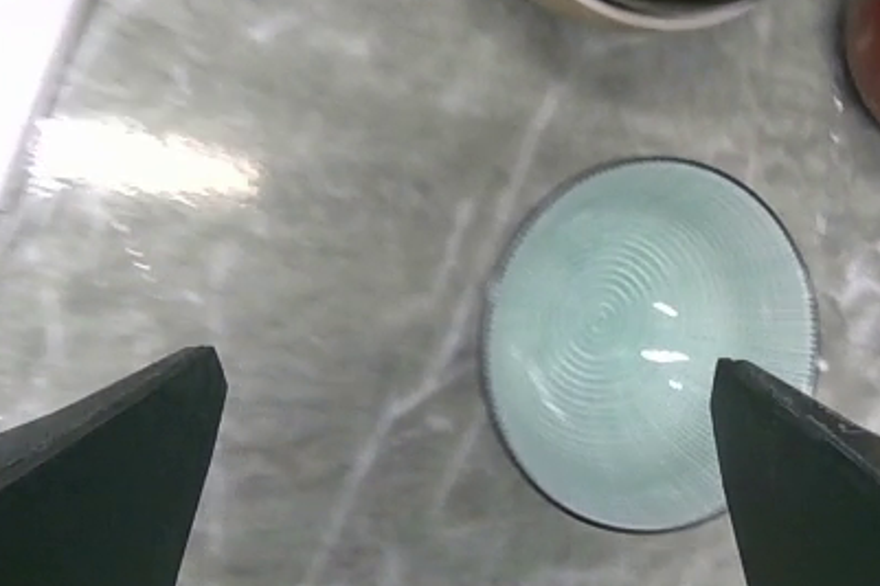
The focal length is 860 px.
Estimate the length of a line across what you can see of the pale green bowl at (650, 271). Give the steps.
Actual size ~ 11.2 cm
Edge pixels: (534, 484), (753, 193)
Apparent size = sqrt((753 - 534)**2 + (484 - 193)**2) = 364 px
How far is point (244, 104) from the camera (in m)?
0.276
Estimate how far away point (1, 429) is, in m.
0.255
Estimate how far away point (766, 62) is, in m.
0.336
